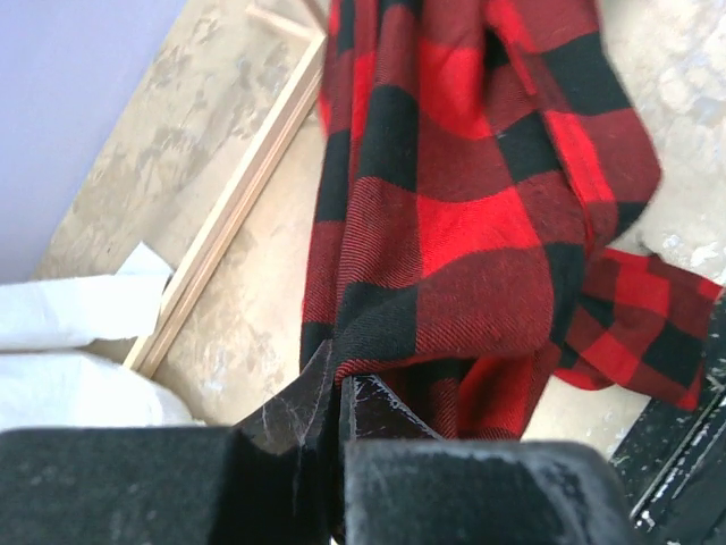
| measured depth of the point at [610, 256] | 14.3 inches |
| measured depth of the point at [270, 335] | 18.9 inches |
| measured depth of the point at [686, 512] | 13.4 inches |
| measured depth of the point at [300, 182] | 19.4 inches |
